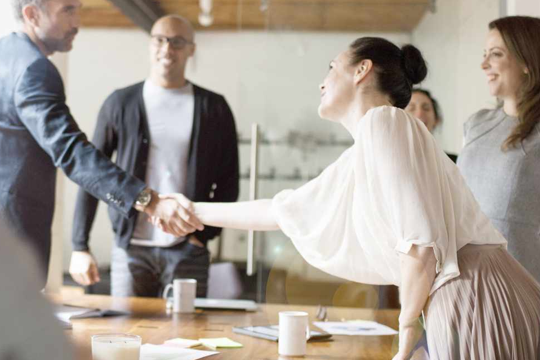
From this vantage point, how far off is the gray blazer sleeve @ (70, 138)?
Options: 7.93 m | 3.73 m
3.73 m
